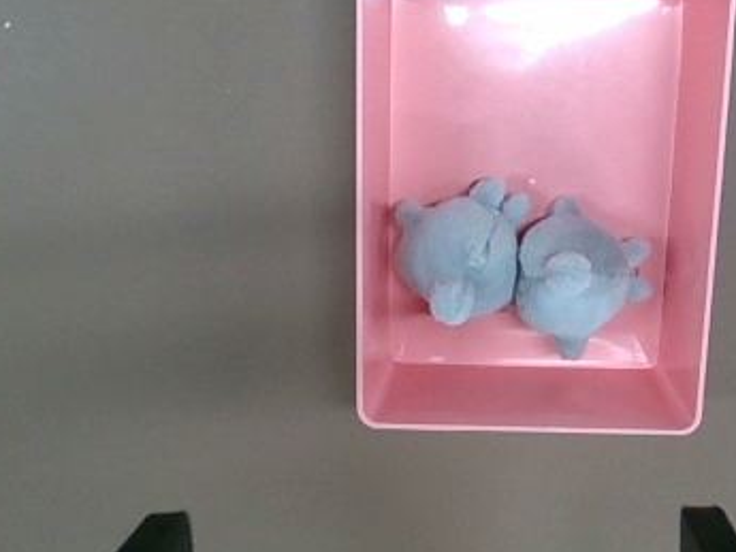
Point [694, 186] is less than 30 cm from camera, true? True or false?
False.
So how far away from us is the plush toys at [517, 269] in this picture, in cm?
Approximately 61.2 cm.
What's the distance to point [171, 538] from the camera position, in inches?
Approximately 5.9 in.
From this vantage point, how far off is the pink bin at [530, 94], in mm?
Approximately 610 mm.
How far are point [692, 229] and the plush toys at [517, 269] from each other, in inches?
Approximately 5.2 in.
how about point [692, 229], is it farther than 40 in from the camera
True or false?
False.
